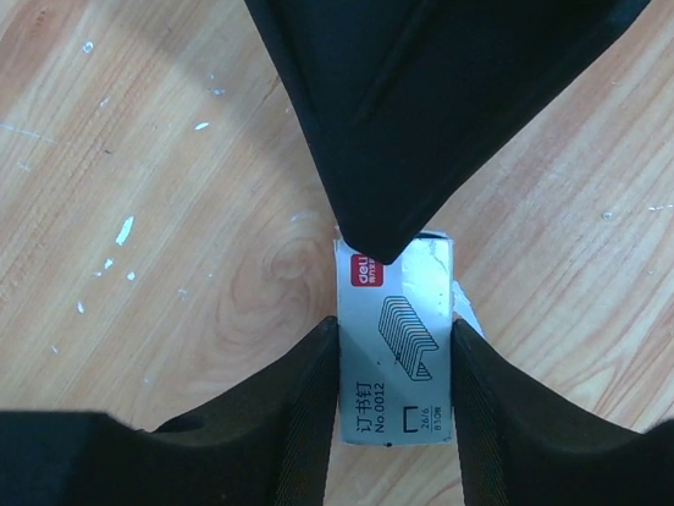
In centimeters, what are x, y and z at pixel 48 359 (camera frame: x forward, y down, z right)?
(16.6, 3.2, -8.5)

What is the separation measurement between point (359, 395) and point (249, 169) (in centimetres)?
7.1

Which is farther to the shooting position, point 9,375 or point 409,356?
point 9,375

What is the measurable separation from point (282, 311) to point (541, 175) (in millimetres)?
85

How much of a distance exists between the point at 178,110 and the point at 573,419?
13.4cm

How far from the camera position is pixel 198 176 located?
0.521ft

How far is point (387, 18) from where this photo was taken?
87 mm

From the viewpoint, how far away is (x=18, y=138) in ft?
0.543

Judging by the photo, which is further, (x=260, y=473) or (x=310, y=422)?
(x=310, y=422)

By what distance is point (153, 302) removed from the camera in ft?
0.530

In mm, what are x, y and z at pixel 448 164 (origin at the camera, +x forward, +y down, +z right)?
(101, -17, 22)

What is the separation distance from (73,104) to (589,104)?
149mm

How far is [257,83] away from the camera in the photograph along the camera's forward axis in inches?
6.14

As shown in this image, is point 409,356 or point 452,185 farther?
point 409,356

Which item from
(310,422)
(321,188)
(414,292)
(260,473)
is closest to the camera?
(260,473)

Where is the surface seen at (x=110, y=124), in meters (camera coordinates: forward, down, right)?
(0.162, -0.037, -0.065)

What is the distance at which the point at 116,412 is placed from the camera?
0.537ft

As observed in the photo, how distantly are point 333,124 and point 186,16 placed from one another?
0.082 metres

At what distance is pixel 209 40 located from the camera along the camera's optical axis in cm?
15.7

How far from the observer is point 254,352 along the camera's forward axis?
0.518 ft

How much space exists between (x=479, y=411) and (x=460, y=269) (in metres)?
0.064

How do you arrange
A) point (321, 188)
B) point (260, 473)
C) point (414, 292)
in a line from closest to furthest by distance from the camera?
1. point (260, 473)
2. point (414, 292)
3. point (321, 188)

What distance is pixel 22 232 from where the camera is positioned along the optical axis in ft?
0.544
